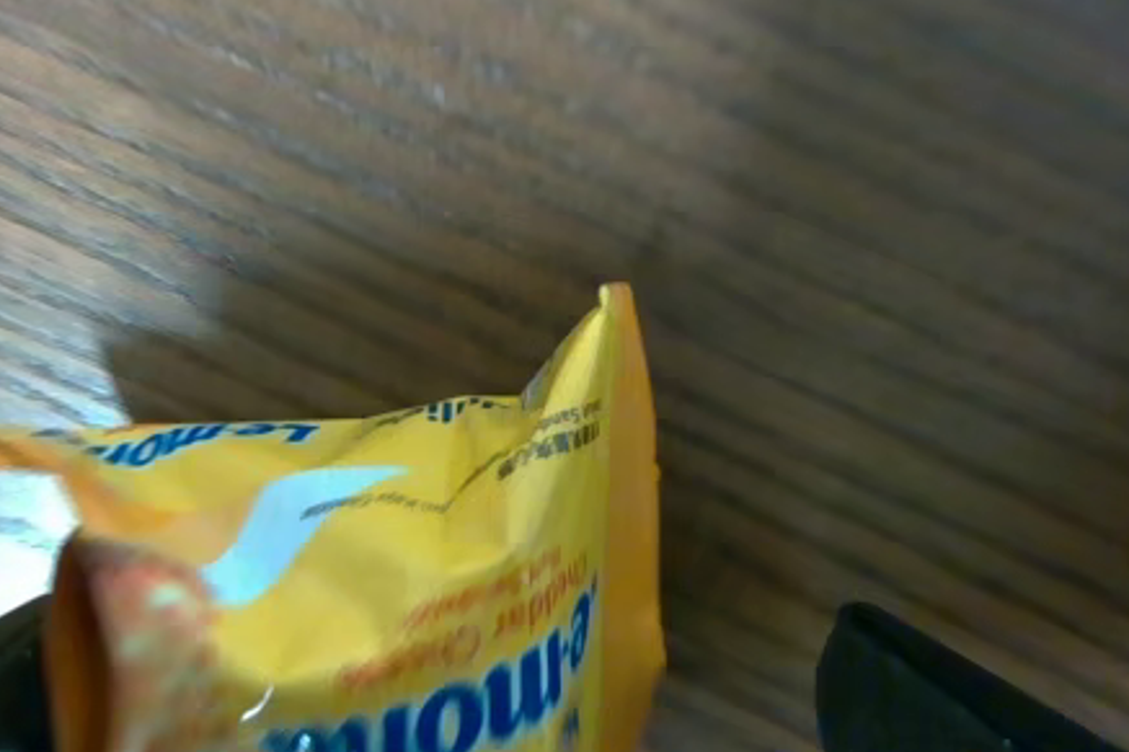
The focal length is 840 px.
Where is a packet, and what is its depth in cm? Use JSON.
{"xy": [355, 634], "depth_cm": 6.6}
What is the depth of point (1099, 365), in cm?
10.0
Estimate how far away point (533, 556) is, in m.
0.07
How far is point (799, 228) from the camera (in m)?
0.10
